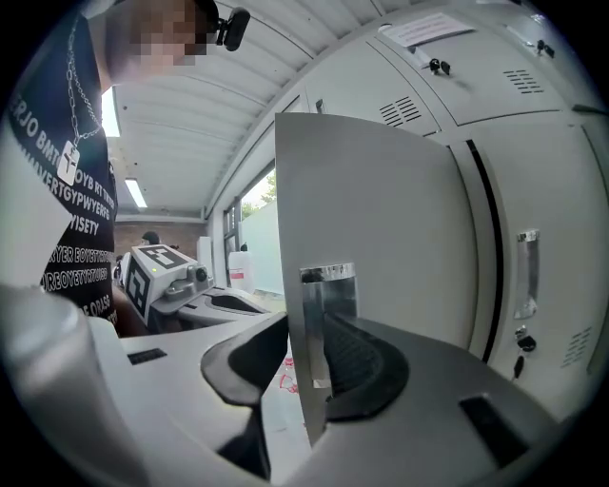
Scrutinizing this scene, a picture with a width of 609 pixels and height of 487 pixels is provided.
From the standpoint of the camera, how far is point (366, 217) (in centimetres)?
11.0

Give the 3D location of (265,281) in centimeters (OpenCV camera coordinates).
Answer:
(-61.7, 58.7, 210.0)

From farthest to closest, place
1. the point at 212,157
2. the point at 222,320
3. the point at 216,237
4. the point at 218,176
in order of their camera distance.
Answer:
the point at 216,237 → the point at 218,176 → the point at 212,157 → the point at 222,320

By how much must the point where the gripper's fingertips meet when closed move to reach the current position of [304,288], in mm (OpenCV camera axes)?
(6, -20, -5)

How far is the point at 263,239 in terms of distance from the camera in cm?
210.3

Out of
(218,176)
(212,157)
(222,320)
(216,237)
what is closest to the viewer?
(222,320)

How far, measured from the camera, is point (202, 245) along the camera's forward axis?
3.040 meters

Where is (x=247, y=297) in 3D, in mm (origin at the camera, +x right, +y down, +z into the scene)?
(-82, 78, 189)

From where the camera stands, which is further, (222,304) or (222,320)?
(222,304)

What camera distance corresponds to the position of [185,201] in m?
3.079

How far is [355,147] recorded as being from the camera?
0.375ft

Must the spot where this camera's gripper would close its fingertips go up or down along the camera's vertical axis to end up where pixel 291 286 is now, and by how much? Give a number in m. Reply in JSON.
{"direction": "up", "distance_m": 0.021}

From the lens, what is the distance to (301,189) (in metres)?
0.108

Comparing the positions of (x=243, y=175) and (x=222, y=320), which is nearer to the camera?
(x=222, y=320)

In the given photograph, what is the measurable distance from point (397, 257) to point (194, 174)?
3304 millimetres

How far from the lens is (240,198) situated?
109.91 inches

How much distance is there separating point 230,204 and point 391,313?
376.0 centimetres

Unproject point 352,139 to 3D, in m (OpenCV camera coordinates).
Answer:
(0.044, -0.098, 0.115)

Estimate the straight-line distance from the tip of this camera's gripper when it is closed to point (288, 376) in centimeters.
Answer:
102.8

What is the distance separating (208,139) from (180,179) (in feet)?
4.332

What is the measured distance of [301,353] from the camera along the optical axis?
99 millimetres

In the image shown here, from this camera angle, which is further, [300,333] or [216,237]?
[216,237]

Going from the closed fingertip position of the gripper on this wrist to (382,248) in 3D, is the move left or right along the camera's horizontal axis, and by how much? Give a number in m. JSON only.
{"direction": "right", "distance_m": 0.070}

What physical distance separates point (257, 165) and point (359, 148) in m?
2.229

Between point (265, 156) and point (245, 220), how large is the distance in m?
1.283

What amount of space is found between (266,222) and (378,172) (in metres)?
2.005

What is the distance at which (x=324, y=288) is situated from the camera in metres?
0.102
